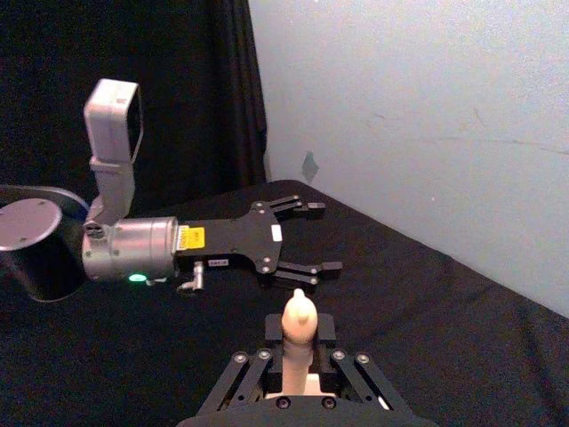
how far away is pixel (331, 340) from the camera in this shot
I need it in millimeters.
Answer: Pixel (331, 340) sits about 142 millimeters away.
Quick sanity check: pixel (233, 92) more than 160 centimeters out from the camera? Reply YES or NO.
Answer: NO.
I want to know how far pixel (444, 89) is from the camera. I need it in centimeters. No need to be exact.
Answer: Maybe 45 centimeters.
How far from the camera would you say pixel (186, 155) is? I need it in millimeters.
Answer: Its depth is about 909 millimeters.
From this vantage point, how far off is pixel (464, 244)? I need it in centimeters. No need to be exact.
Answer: It's 48 centimeters away.
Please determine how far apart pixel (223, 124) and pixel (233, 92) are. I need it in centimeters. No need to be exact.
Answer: Best guess: 9 centimeters.
